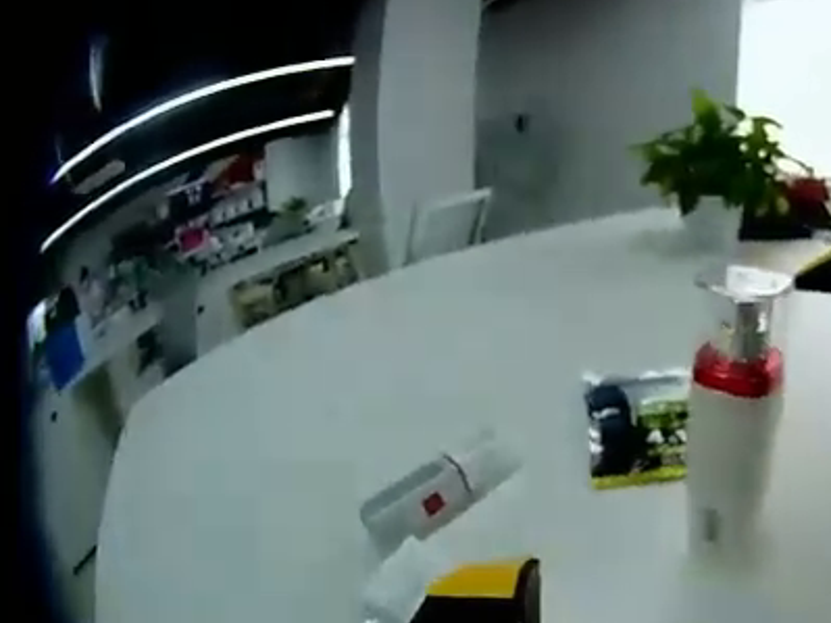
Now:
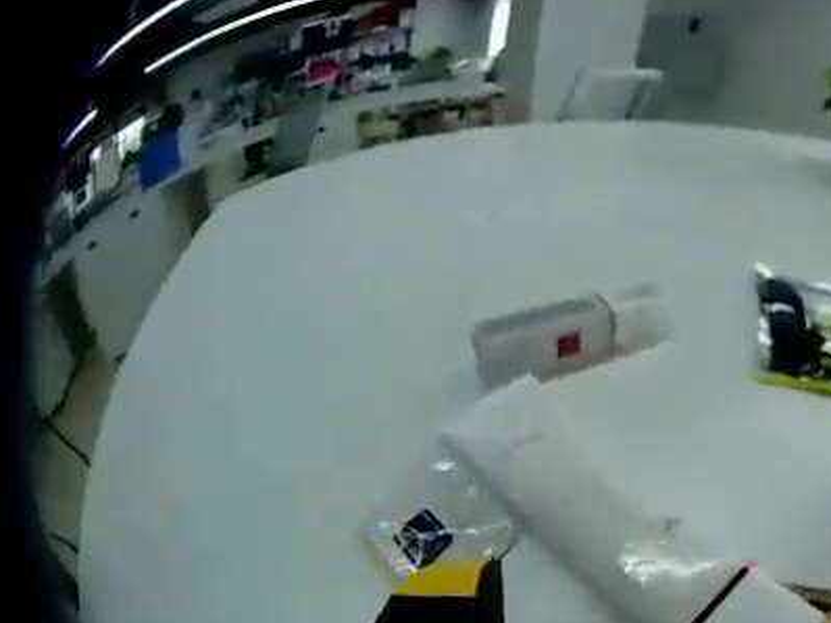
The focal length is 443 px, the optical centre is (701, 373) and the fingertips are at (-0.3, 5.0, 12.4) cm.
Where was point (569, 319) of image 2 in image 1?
[427, 484]
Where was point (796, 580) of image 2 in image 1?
out of view
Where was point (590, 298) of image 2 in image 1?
[440, 461]
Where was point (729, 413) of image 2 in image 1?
[575, 524]
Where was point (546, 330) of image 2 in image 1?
[413, 497]
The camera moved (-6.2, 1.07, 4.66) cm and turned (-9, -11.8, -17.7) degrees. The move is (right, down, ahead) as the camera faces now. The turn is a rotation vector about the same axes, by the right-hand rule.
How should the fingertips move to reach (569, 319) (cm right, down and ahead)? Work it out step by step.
In image 1: (427, 484)
Lens distortion: too large to triangulate
Estimated depth ≈ 24.1 cm
Right of the camera ≈ -7.5 cm
Down from the camera ≈ -3.1 cm
Offset = (right, down, depth) − fingertips = (-7.5, -3.1, 24.1) − (-0.3, 5.0, 12.4) = (-7.2, -8.1, 11.7) cm
Between the fingers? no
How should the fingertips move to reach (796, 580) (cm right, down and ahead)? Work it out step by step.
In image 1: out of view, so can't triangulate
Estimated depth ≈ 17.3 cm
Right of the camera ≈ 4.1 cm
Down from the camera ≈ 8.9 cm
Offset = (right, down, depth) − fingertips = (4.1, 8.9, 17.3) − (-0.3, 5.0, 12.4) = (4.4, 3.9, 4.9) cm
Between the fingers? no
